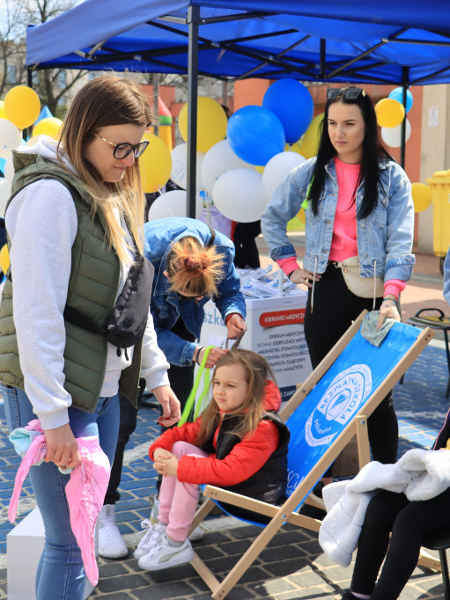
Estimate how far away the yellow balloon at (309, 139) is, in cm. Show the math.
Endpoints: (324, 114), (295, 152)
Real span ≈ 36.4 cm
Span in pixels = √((324 − 295)² + (152 − 114)²) = 48 px
Focal length ≈ 800 px
Distance = focal length × real span ÷ span in pixels = 800 × 36.4 ÷ 48 = 606.7 cm
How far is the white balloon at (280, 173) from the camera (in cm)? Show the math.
Endpoints: (302, 155), (265, 194)
Real span ≈ 35.0 cm
Span in pixels = √((302 − 265)² + (194 − 155)²) = 54 px
Distance = focal length × real span ÷ span in pixels = 800 × 35.0 ÷ 54 = 518.5 cm
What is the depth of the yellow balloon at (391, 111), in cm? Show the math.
Endpoints: (375, 113), (405, 113)
Real span ≈ 25.4 cm
Span in pixels = 405 − 375 = 30 px
Distance = focal length × real span ÷ span in pixels = 800 × 25.4 ÷ 30 = 677.3 cm
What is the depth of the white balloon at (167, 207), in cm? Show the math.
Endpoints: (149, 210), (186, 210)
Real span ≈ 26.9 cm
Span in pixels = 186 − 149 = 37 px
Distance = focal length × real span ÷ span in pixels = 800 × 26.9 ÷ 37 = 581.6 cm
